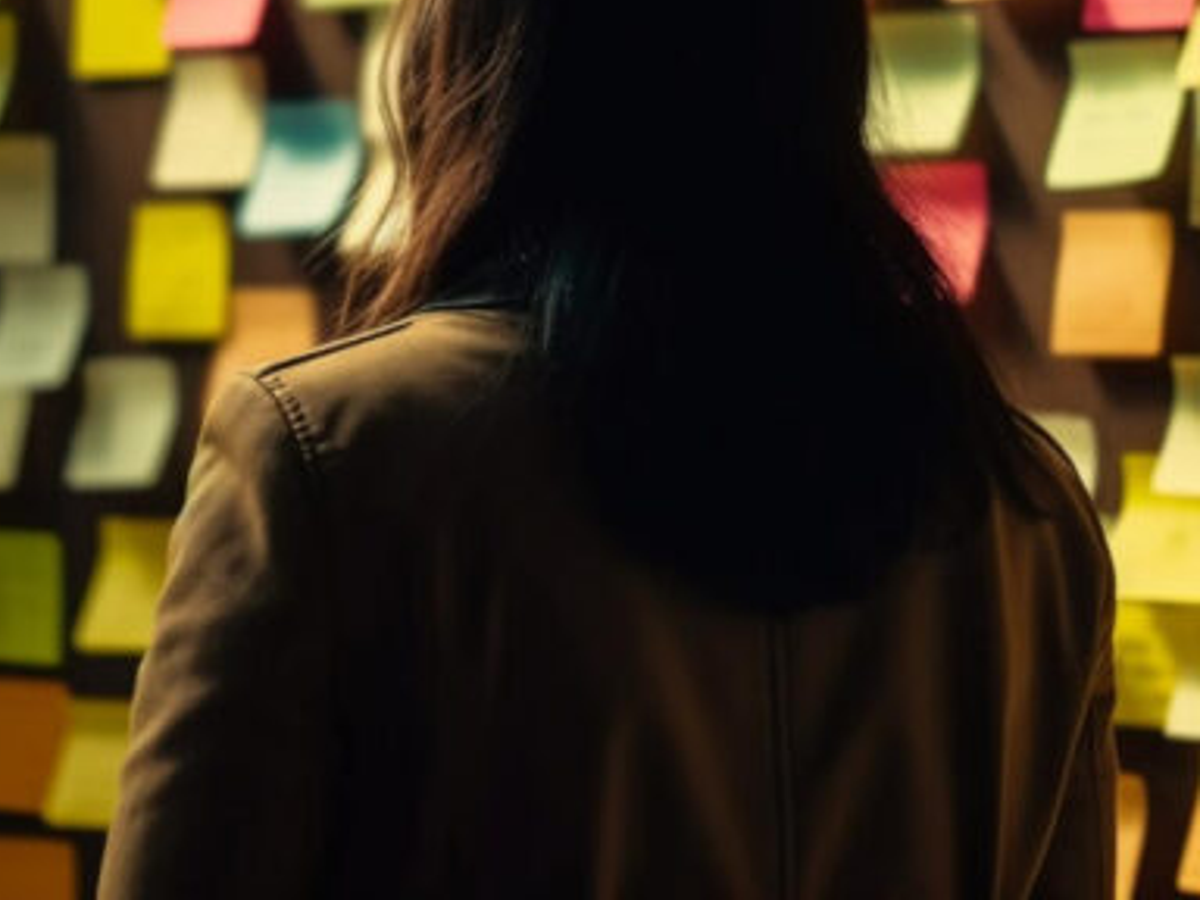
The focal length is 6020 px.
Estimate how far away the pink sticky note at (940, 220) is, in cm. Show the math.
Edge pixels: (886, 163), (972, 297)
Real size ≈ 8.8 cm
Size in the image = √((972 - 886)² + (297 - 163)²) = 159 px
Depth = focal length · real size / size in the image = 6020 · 8.8 / 159 = 333.2 cm
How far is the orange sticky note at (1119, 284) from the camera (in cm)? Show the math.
Edge pixels: (1111, 209), (1111, 359)
Real size ≈ 8.3 cm
Size in the image = 359 - 209 = 150 px
Depth = focal length · real size / size in the image = 6020 · 8.3 / 150 = 333.1 cm
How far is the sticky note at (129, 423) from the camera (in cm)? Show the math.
Edge pixels: (122, 355), (122, 492)
Real size ≈ 8.0 cm
Size in the image = 492 - 355 = 137 px
Depth = focal length · real size / size in the image = 6020 · 8.0 / 137 = 351.5 cm
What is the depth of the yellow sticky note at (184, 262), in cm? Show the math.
Edge pixels: (177, 199), (177, 342)
Real size ≈ 8.4 cm
Size in the image = 342 - 199 = 143 px
Depth = focal length · real size / size in the image = 6020 · 8.4 / 143 = 353.6 cm
